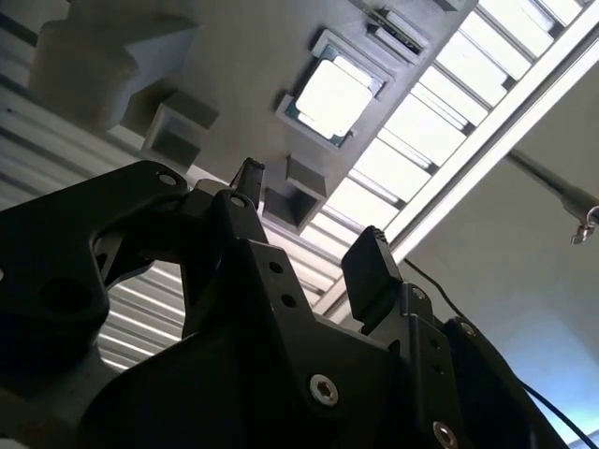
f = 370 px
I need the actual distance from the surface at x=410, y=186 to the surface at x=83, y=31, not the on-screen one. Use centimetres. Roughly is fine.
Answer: 25
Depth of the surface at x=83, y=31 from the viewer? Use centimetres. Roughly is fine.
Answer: 12
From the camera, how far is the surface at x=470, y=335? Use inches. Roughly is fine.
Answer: 4
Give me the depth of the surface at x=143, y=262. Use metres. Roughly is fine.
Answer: 0.10
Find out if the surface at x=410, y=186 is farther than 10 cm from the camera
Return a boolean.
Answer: true
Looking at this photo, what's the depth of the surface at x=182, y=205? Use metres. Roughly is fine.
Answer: 0.10
